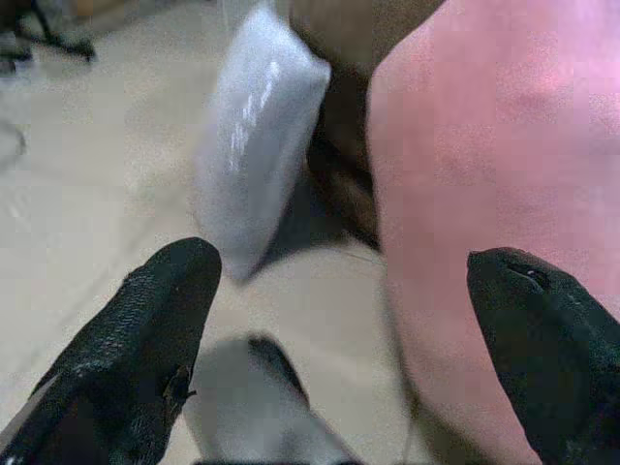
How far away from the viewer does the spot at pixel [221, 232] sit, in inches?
25.4 inches.
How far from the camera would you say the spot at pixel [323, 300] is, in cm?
67.8 centimetres.
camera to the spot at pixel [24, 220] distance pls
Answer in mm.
818 millimetres.
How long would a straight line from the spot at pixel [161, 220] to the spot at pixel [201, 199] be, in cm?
21.5 centimetres.
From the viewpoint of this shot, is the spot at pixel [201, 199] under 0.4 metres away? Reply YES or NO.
NO.
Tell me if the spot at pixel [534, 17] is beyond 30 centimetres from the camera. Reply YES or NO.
NO.
